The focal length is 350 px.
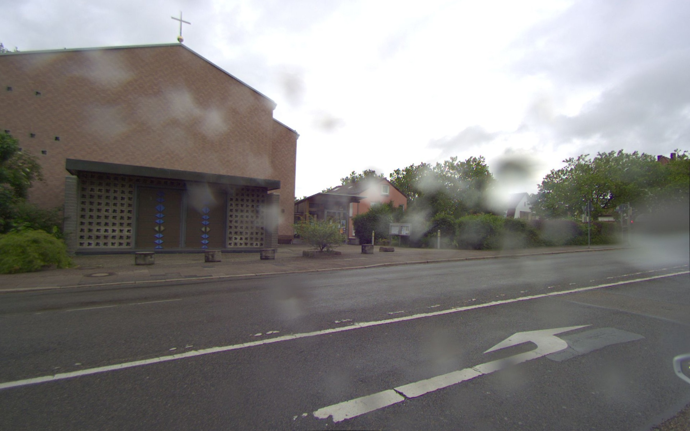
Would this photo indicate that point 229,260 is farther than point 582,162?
No

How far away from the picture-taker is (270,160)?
2757 centimetres

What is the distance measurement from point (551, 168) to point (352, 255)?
5119 centimetres

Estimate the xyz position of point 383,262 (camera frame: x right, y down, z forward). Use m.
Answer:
(1.42, 1.67, 13.90)

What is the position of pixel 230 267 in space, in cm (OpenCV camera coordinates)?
(-381, 156, 1155)

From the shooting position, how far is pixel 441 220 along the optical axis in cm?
2393

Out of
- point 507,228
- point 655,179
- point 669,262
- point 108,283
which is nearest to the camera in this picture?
point 108,283

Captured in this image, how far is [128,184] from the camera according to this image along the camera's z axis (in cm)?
1722

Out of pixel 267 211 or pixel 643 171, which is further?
pixel 643 171

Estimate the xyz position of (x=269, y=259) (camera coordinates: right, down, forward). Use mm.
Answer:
(-3035, 1543, 13742)

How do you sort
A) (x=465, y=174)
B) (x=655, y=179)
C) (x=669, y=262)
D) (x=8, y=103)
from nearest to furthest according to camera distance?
(x=669, y=262)
(x=8, y=103)
(x=655, y=179)
(x=465, y=174)

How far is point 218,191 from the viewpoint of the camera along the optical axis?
772 inches

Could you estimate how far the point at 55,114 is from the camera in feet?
60.7

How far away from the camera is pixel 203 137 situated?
73.9ft

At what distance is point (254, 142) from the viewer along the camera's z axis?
2435 centimetres

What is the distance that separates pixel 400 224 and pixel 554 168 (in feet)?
133

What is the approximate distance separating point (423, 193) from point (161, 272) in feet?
138

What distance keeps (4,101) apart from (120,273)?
1482cm

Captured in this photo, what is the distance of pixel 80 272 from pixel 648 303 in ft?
44.3

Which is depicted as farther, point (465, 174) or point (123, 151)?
point (465, 174)

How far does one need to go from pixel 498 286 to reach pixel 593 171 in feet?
163

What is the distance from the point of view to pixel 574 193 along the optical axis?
1888 inches

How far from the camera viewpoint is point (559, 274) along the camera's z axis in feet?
32.3
